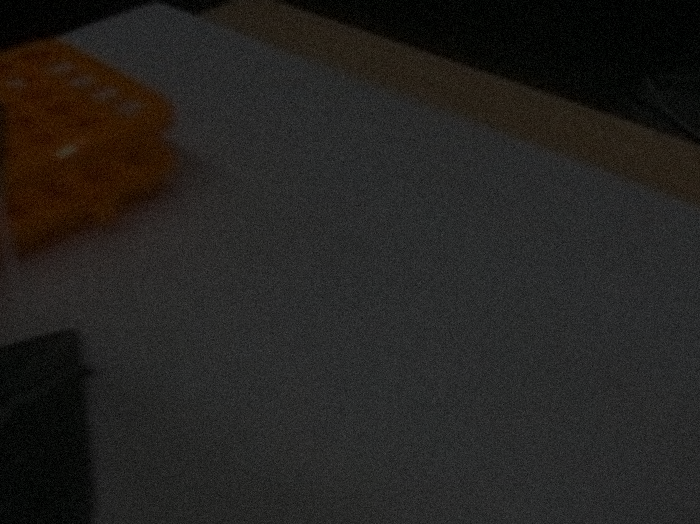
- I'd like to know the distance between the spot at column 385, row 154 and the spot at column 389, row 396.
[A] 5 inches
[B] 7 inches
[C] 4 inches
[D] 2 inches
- [B] 7 inches
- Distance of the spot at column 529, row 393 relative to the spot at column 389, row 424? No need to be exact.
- 2 inches
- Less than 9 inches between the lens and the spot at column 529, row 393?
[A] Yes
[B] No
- [B] No
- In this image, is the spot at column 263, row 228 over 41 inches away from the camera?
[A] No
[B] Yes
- [A] No
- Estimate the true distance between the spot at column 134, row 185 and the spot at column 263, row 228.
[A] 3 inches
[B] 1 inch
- [A] 3 inches
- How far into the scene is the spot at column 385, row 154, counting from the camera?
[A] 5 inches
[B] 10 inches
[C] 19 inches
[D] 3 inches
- [C] 19 inches
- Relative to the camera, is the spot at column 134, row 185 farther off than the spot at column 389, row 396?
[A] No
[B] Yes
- [B] Yes
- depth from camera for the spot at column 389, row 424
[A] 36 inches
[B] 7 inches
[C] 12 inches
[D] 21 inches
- [C] 12 inches
